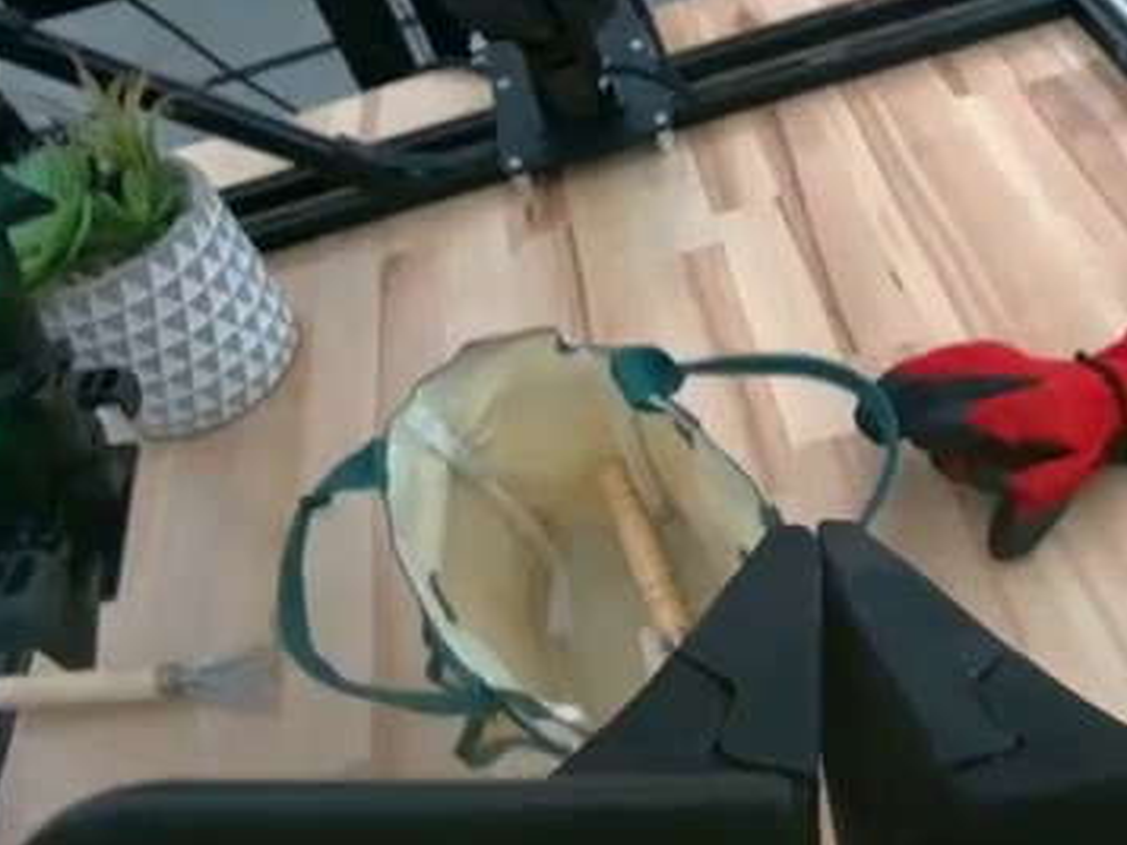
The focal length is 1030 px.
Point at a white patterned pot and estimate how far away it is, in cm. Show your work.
Position in the image: (178, 318)
Edge pixels: (132, 260), (258, 398)
Span in the image = √((258 - 132)² + (398 - 260)²) = 187 px
True span ≈ 11.4 cm
Depth = focal length × true span / span in the image = 1030 × 11.4 / 187 = 62.8 cm
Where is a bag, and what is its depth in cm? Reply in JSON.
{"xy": [539, 444], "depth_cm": 47.0}
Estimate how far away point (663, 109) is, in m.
0.72
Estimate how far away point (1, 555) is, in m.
0.39
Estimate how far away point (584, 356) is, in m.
0.42
